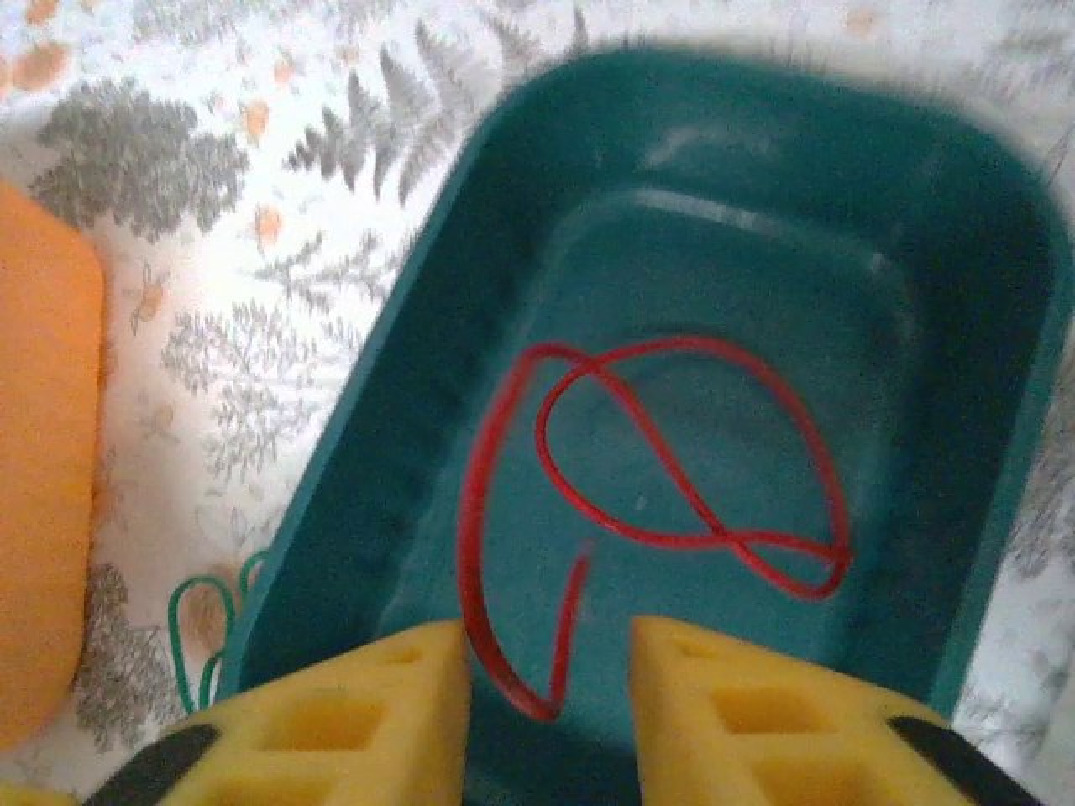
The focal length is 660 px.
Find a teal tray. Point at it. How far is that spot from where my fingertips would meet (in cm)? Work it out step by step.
Where the fingertips would meet: pixel (550, 652), depth: about 9.3 cm
Teal tray: pixel (427, 363), depth: about 20.7 cm
Ahead = object depth - fingertip depth = 20.7 - 9.3 = 11.4 cm
Right of the fingertips: about -3.7 cm
Down from the fingertips: about -4.8 cm
Straight-line distance = sqrt(ahead^2 + right^2 + down^2) = sqrt(11.4^2 + (-3.7)^2 + (-4.8)^2) = 12.9 cm
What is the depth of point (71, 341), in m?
0.259
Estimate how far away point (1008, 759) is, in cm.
18.6
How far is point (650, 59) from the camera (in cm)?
19.3
